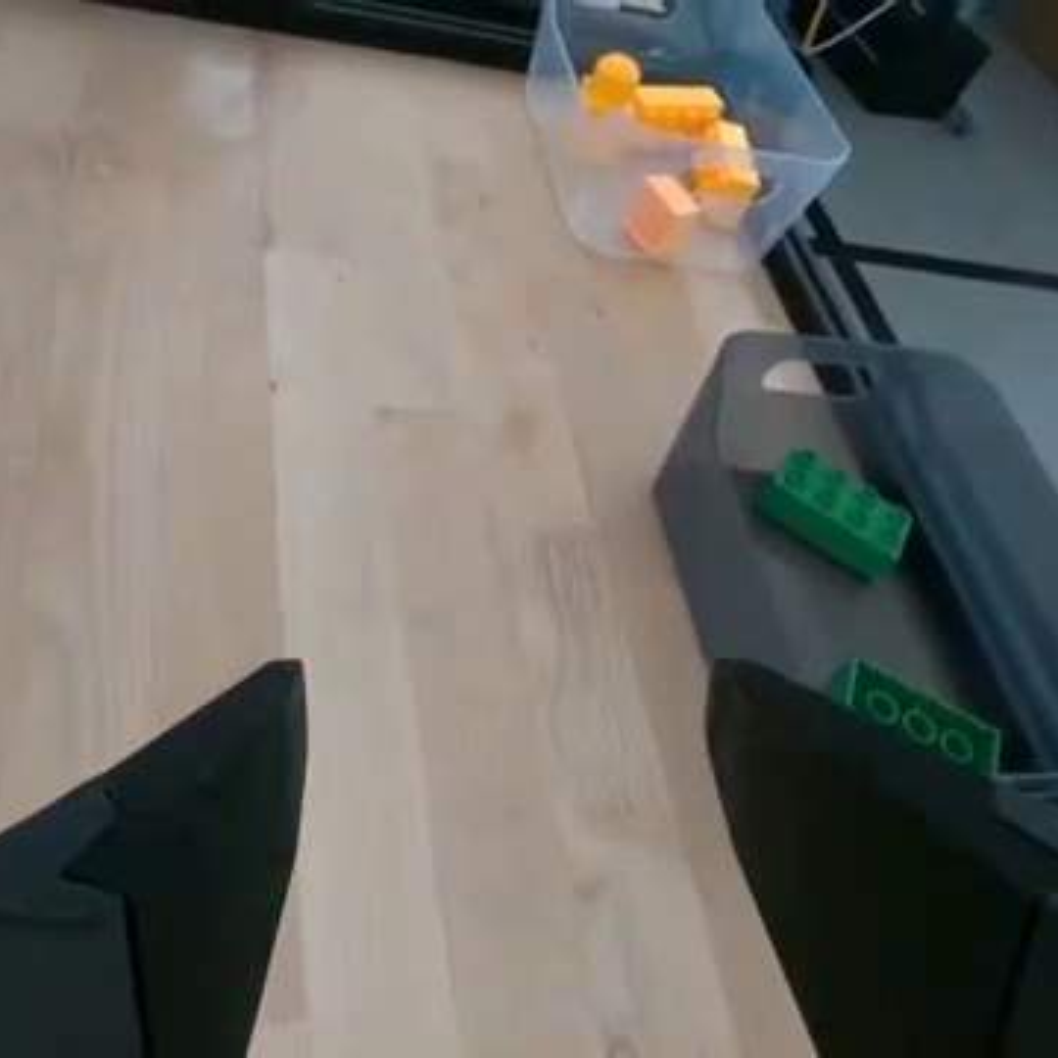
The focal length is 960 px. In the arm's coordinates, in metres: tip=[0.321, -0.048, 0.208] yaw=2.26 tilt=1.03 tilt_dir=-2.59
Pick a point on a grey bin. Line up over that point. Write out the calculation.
Grey bin: at (997, 589)
Where the gripper would land: (284, 1036)
Gap right in the picture ≈ 0.287 m
Gap up in the picture ≈ 0.177 m
Picture right, in the arm's axes = (cos(yaw), sin(yaw)) = (cos(2.26), sin(2.26)) = (-0.636, 0.772)
Picture up, in the arm's axes = (-sin(yaw), cos(yaw)) = (-0.772, -0.636)
Move = gap right × picture right + gap up × picture up = 0.287 × (-0.636, 0.772) + 0.177 × (-0.772, -0.636) = (-0.319, 0.109) m
Goal = tip + move = (0.321, -0.048) + (-0.319, 0.109) = (0.002, 0.061) m
Length of the move = √((-0.319)² + 0.109²) = 0.337 m
Lined up before the move (within 0.02 m)? 0.337 ≥ 0.02, so no
